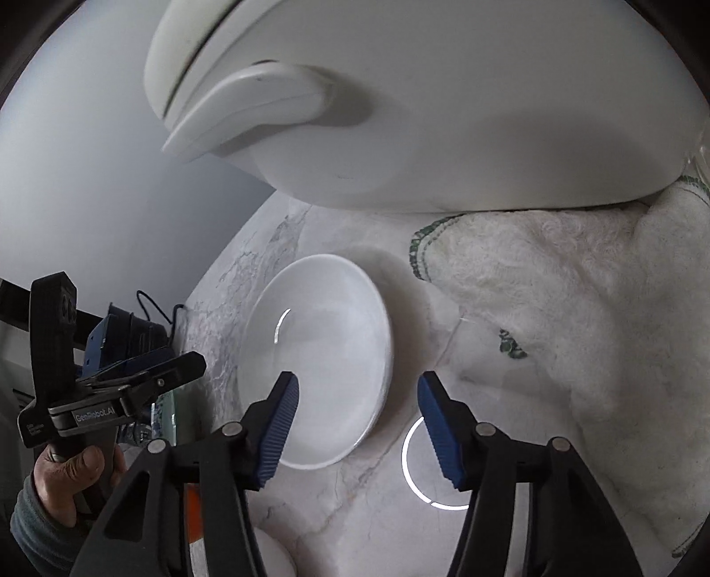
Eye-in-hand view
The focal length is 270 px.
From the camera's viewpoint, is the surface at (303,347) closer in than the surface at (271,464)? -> No.
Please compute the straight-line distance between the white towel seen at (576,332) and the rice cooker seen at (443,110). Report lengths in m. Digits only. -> 0.095
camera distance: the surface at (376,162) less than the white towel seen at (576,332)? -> No.
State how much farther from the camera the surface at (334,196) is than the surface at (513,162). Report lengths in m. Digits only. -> 0.077
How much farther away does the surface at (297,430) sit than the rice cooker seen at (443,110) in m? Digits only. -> 0.123
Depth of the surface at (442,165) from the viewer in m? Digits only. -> 0.097
